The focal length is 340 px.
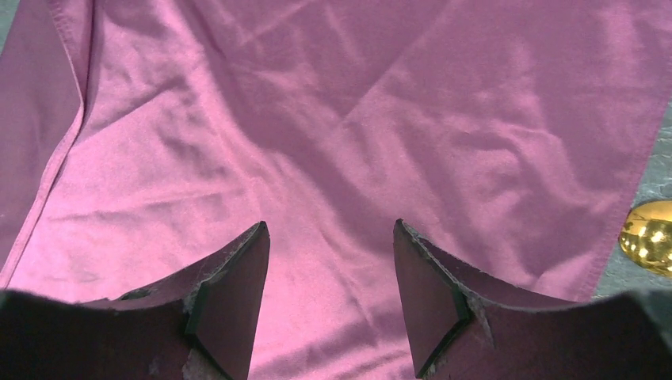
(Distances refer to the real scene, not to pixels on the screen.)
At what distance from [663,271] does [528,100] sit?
0.11 metres

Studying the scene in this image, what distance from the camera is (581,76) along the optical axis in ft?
0.60

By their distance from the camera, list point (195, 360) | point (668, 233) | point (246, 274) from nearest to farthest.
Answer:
point (195, 360), point (246, 274), point (668, 233)

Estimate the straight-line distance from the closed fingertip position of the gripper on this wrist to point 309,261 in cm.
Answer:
7.0

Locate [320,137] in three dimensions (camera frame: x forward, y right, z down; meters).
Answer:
(0.209, -0.008, -0.033)

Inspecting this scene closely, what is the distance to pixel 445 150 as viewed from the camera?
197mm

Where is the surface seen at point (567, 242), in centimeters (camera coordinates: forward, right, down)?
(18.8, 12.9, 2.8)

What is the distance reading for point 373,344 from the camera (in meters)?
0.21

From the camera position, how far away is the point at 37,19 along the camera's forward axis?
239 millimetres

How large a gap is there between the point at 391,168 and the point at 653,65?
0.14 m

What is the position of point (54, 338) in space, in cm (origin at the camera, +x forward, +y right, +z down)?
(4.0, -3.3, 1.7)

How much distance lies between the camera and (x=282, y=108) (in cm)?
21.2

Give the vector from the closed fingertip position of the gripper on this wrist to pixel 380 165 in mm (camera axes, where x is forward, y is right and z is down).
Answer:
(54, 29, -32)

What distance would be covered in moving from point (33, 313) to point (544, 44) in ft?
0.75

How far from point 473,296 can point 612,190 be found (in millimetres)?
166

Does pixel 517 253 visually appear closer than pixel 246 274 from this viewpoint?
No

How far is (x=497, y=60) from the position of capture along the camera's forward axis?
0.625 ft

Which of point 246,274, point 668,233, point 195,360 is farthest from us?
point 668,233

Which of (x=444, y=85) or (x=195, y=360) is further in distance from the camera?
(x=444, y=85)

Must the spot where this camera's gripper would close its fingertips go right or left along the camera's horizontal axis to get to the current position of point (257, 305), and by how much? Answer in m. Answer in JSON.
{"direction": "left", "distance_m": 0.027}

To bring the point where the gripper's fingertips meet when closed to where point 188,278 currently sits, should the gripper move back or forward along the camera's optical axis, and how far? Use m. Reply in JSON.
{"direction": "back", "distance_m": 0.063}

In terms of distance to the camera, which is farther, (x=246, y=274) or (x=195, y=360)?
(x=246, y=274)

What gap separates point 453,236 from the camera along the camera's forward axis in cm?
19.8

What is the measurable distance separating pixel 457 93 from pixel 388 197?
7.1 cm

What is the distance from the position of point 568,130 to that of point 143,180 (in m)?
0.26

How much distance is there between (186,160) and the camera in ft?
0.73

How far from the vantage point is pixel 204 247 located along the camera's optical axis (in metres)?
0.22
